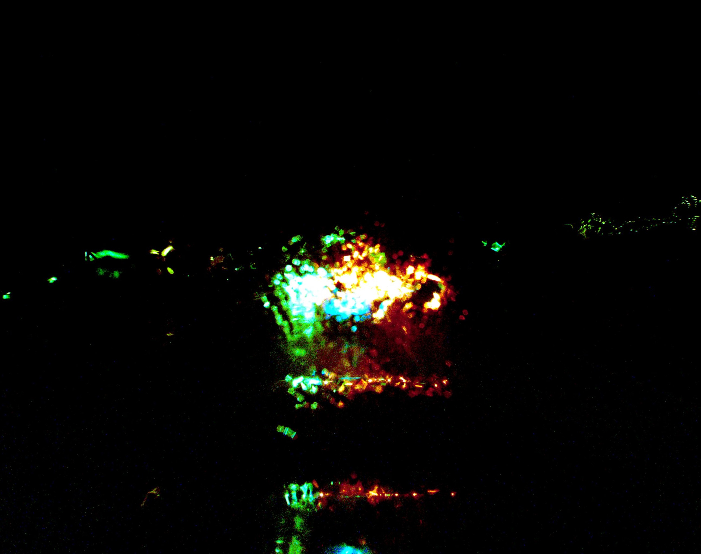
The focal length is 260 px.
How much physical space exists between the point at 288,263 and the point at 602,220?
48.8 meters

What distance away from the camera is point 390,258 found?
159 ft

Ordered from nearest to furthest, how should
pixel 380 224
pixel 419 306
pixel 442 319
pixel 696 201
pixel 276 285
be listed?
1. pixel 442 319
2. pixel 419 306
3. pixel 696 201
4. pixel 276 285
5. pixel 380 224

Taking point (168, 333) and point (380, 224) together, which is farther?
point (380, 224)

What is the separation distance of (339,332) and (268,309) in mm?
6691

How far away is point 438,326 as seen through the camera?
794cm

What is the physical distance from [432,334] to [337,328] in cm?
270

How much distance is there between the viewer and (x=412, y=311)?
38.3 feet

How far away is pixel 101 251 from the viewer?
2544 centimetres

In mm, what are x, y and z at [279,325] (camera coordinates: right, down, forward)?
(-2439, 1586, 8444)

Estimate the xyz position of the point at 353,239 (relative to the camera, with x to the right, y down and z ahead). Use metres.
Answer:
(-0.43, -6.99, 52.15)

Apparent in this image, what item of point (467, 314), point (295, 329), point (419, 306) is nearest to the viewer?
point (295, 329)

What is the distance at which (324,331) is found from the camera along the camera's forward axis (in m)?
7.72

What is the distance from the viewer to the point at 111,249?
27227mm

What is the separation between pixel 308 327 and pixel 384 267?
148 feet

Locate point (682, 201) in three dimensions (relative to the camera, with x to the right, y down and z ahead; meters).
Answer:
(17.11, -3.80, 13.71)

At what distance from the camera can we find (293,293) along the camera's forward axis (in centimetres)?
2870

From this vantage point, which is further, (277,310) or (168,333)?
(277,310)

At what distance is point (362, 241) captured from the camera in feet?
171

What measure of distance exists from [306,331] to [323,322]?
0.62 meters

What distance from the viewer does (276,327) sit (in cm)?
803

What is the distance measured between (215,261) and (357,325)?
50.1 feet

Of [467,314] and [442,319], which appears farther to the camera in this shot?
[467,314]
